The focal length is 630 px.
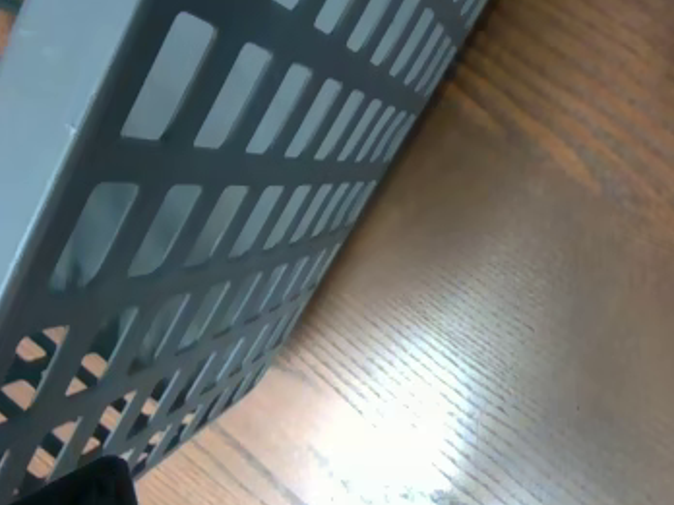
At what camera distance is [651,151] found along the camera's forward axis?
298 millimetres

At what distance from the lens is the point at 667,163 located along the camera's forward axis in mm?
296

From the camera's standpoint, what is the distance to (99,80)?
3.84 inches

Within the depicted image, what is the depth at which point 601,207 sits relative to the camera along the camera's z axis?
31.0 cm

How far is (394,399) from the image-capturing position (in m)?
0.362

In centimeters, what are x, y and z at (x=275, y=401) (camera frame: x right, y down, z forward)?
(-3.6, 9.2, 39.3)

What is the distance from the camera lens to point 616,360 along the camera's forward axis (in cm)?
31.1

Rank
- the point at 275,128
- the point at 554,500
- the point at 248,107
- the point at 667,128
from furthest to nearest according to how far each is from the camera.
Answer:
the point at 554,500, the point at 667,128, the point at 275,128, the point at 248,107

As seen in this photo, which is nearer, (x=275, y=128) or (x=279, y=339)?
(x=275, y=128)

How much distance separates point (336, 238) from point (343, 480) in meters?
0.156

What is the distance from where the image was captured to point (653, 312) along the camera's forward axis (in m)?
0.302

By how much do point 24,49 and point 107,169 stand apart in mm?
22

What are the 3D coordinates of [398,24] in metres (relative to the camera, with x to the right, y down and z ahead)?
(0.021, -0.075, 0.208)

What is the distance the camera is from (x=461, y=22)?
0.287 meters

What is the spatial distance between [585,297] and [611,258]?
0.024 meters

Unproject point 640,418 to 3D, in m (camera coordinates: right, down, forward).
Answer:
(0.159, 0.088, 0.308)

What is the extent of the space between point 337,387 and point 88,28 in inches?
11.98

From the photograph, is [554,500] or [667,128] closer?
[667,128]

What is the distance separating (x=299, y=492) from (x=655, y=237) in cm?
25.8

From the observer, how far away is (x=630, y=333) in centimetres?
30.8

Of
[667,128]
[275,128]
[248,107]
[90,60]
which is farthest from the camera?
[667,128]

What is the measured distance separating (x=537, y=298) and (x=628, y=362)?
0.058m

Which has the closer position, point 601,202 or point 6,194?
point 6,194
